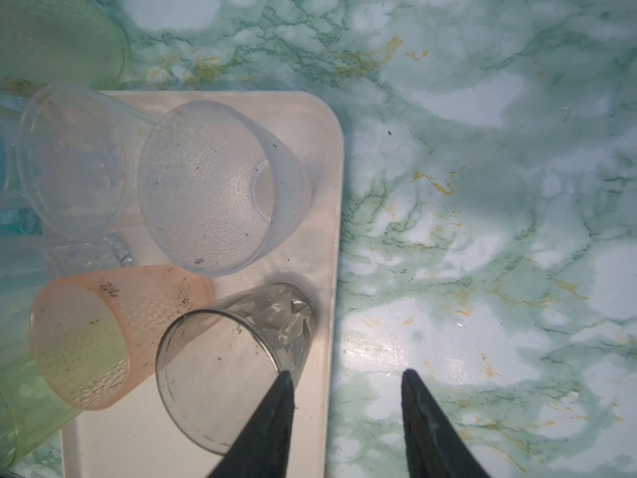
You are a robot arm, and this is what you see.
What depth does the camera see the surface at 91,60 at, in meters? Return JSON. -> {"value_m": 0.209}
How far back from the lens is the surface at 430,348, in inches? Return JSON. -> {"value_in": 7.3}
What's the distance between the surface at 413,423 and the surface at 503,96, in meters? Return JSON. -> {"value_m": 0.173}
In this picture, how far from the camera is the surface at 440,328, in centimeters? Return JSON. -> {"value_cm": 18.1}
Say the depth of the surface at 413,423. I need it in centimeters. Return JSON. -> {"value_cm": 7.6}
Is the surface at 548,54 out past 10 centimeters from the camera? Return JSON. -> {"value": true}
